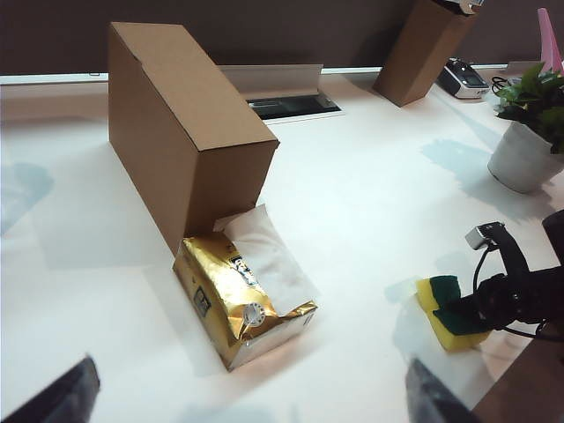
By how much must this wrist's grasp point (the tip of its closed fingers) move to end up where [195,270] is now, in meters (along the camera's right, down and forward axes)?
(-0.089, 0.022, 0.322)

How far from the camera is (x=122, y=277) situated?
438 millimetres

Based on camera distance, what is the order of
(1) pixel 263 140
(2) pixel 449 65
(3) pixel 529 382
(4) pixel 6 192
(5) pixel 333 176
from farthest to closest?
1. (3) pixel 529 382
2. (2) pixel 449 65
3. (5) pixel 333 176
4. (4) pixel 6 192
5. (1) pixel 263 140

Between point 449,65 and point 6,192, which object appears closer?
point 6,192

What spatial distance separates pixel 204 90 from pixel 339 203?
0.32m

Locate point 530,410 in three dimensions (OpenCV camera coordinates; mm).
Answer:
(912, 748, 1512)

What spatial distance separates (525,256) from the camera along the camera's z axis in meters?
0.74

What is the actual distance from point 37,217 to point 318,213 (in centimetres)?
37.1

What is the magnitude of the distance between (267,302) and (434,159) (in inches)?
24.84

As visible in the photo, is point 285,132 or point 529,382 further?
point 529,382

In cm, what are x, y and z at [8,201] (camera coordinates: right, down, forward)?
(-31.9, -1.3, 45.5)

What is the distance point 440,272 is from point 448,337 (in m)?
0.13

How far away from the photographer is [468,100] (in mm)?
1242

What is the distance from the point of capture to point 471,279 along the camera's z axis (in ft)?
2.09

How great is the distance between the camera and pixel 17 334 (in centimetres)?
36.3

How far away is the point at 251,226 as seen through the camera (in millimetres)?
462

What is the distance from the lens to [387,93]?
1029 millimetres

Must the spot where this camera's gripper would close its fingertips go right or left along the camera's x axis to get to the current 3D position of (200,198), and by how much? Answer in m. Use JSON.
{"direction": "left", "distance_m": 0.081}

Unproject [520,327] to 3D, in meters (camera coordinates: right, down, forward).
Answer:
(0.339, 0.169, 0.590)

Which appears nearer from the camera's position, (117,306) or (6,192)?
(117,306)

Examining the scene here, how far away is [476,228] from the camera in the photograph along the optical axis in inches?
20.20

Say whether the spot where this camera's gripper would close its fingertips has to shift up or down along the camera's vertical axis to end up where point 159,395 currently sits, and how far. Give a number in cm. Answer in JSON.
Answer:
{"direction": "down", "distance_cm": 13.0}

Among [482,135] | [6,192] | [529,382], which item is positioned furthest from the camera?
[529,382]

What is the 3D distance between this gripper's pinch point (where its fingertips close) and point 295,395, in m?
0.35

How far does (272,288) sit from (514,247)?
1.010ft

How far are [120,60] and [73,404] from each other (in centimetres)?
45.4

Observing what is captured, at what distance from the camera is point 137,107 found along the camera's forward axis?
1.478ft
